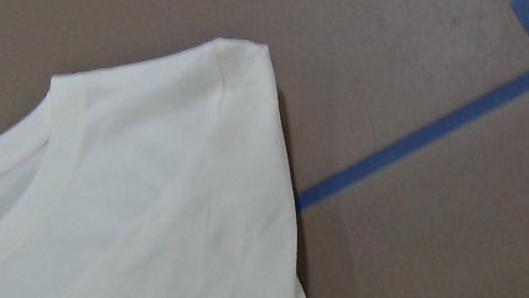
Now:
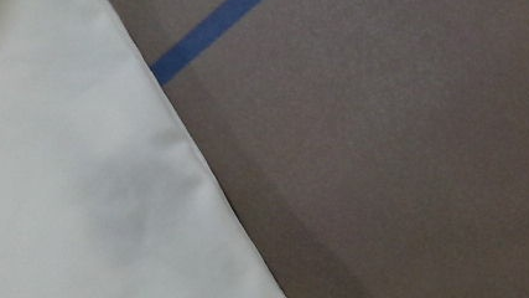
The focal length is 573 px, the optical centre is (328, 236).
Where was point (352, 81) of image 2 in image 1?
[483, 217]
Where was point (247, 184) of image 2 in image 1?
[394, 271]
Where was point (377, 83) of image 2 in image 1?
[500, 224]
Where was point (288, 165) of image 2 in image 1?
[425, 265]
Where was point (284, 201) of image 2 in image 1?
[418, 290]
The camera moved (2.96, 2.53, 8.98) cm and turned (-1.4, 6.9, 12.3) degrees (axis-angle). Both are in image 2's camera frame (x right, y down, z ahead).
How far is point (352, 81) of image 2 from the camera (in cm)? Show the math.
Same point in image 1: (483, 217)
Lens distortion: small
Corrected for the turn = (483, 217) rotated by (1.4, -6.9, -12.3) degrees = (403, 179)
Parallax in y = 179 - 81 = 98 px
Pixels from centre = 179 - 236 = -57 px
Depth = (focal length × move down - pixels from centre × move ahead) / parallax = (573 × 2.53 - (-57) × 8.98) / 98 = (1449.69 - (-511.86)) / 98 = 1961.55 / 98 = 20.0 cm
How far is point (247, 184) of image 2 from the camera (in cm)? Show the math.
Same point in image 1: (394, 271)
Lens distortion: small
Corrected for the turn = (394, 271) rotated by (1.4, -6.9, -12.3) degrees = (330, 249)
Parallax in x = 330 - 247 = 83 px
Pixels from centre = 330 - 328 = 2 px
Depth = (focal length × move right - pixels from centre × move ahead) / parallax = (573 × 2.96 - 2 × 8.98) / 83 = (1696.08 - 17.96) / 83 = 1678.12 / 83 = 20.2 cm
